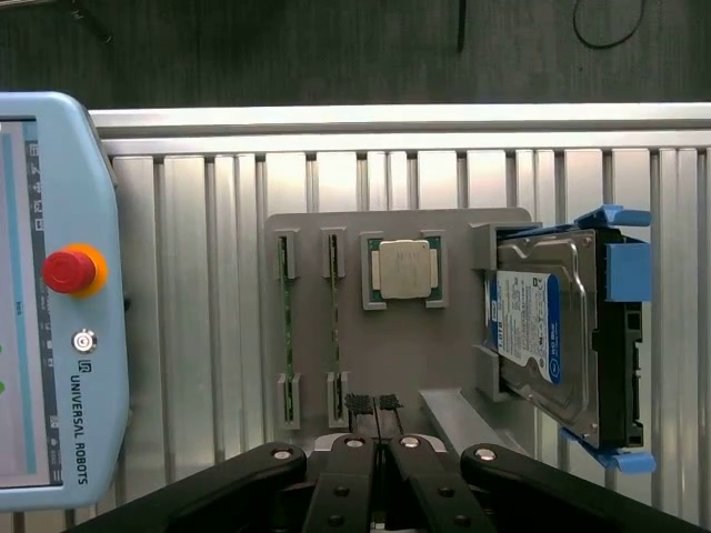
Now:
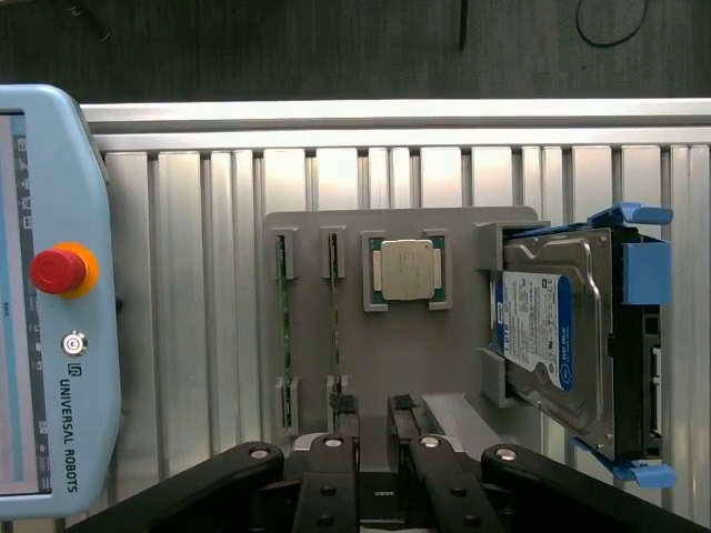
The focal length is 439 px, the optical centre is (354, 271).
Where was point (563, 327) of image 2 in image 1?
[552, 323]
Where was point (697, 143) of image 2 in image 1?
[685, 146]
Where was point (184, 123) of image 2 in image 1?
[189, 128]
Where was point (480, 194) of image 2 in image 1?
[475, 196]
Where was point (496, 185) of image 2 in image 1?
[490, 187]
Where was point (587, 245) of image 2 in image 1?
[573, 246]
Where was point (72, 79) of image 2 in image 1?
[74, 81]
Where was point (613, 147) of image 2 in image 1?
[604, 150]
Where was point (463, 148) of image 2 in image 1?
[459, 151]
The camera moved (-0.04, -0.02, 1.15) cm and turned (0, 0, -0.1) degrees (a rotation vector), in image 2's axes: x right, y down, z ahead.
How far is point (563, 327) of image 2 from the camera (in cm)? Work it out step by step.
In image 1: (552, 323)
Lens distortion: small
Without the rotation = (552, 323) rotated by (0, 0, 0.1) degrees = (552, 323)
Disparity in x = 552 − 563 = -11 px
Pixels from centre = 552 − 354 = 198 px
Depth = (focal length × move right − pixels from centre × move ahead) / disparity = (439 × (-0.04) − 198 × 1.15) / (-11) = (-17.56 − 227.7) / (-11) = -245.26 / (-11) = 22.3 cm
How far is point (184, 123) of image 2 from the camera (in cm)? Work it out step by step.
In image 1: (189, 128)
Lens distortion: small
Without the rotation = (189, 128) rotated by (0, 0, 0.1) degrees = (189, 128)
Disparity in x = 189 − 184 = 5 px, too small to triangulate
Depth by eye ≈ 33.0 cm
